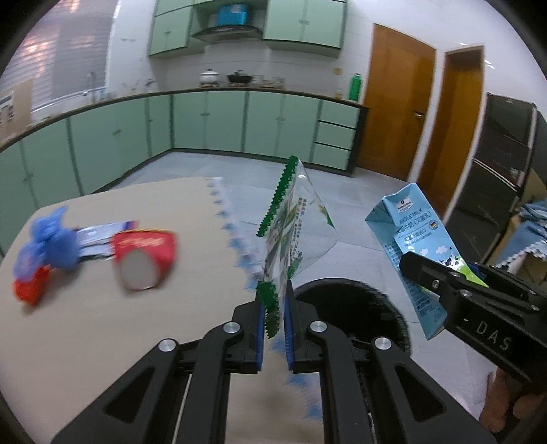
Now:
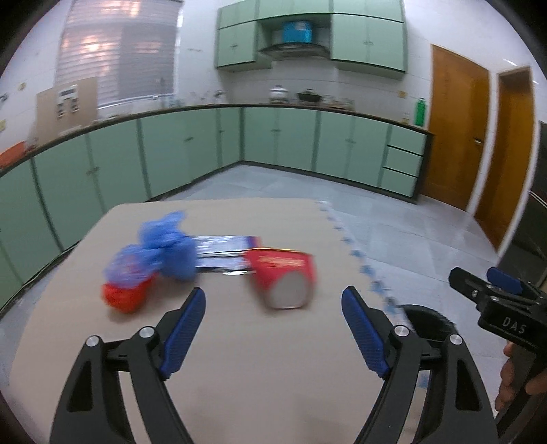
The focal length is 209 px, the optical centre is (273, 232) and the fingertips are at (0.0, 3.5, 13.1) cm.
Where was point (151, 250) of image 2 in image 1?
[38, 244]
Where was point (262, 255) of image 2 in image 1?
[126, 237]
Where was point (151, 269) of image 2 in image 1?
[38, 262]
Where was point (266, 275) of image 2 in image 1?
[120, 257]
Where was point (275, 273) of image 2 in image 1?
[123, 254]
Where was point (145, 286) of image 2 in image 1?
[40, 278]
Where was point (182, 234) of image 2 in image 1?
[58, 226]
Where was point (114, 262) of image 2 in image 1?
[17, 259]
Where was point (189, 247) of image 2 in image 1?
[66, 238]
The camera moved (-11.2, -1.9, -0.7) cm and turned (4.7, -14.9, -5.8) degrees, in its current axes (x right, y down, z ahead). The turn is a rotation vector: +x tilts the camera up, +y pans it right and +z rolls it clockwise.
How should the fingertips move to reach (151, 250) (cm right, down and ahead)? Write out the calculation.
Match in image 1: (38, 244)
Lens distortion: too large to triangulate
Depth by eye ≈ 20.1 cm
Right of the camera ≈ -13.3 cm
Down from the camera ≈ 2.0 cm
Offset = (right, down, depth) − fingertips = (-13.3, 2.0, 20.1) − (0.0, 3.5, 13.1) = (-13.3, -1.5, 7.0) cm
Between the fingers? no
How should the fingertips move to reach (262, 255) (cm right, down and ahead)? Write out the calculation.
Match in image 1: (126, 237)
Lens distortion: too large to triangulate
Depth by eye ≈ 25.9 cm
Right of the camera = (x − centre x) × depth / focal length = (262 − 273) × 25.9 / 209 = -1.4 cm
Down from the camera = (y − centre y) × depth / focal length = (255 − 232) × 25.9 / 209 = 2.9 cm
Offset = (right, down, depth) − fingertips = (-1.4, 2.9, 25.9) − (0.0, 3.5, 13.1) = (-1.4, -0.6, 12.8) cm
Between the fingers? no
